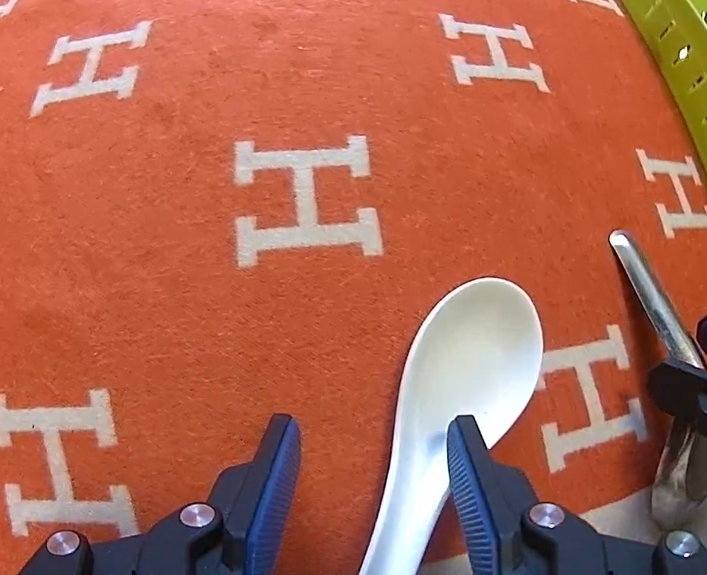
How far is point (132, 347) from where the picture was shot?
0.129 meters

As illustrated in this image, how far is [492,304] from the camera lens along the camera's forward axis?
14.1 centimetres

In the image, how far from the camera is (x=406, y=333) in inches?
5.62

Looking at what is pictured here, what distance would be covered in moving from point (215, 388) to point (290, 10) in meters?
0.156

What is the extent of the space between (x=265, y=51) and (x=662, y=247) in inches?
7.28

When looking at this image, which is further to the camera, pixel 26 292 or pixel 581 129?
pixel 581 129

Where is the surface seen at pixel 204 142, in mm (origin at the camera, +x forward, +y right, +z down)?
(152, -52, -51)

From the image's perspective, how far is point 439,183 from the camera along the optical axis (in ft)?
0.526

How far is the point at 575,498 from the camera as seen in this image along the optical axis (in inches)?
5.28

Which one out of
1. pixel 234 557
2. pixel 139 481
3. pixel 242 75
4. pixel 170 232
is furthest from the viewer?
pixel 242 75

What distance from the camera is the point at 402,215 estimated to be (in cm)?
15.4

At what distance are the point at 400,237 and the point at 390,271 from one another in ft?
0.040

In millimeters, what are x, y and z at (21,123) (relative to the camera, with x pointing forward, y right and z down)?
(144, -134, -66)

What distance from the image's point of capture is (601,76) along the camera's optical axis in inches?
7.69

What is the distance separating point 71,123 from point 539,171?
0.183 metres

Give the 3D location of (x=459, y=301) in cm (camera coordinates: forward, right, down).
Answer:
(13.9, 3.2, 0.4)

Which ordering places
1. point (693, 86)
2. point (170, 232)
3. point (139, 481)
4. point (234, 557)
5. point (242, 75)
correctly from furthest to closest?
1. point (693, 86)
2. point (242, 75)
3. point (170, 232)
4. point (139, 481)
5. point (234, 557)

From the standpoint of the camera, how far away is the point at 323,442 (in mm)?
130

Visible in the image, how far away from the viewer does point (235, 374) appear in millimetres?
132

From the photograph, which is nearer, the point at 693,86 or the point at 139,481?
the point at 139,481

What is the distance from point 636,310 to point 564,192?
5.5cm

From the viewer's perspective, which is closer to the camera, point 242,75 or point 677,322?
point 677,322

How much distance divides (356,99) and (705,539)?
0.233 metres
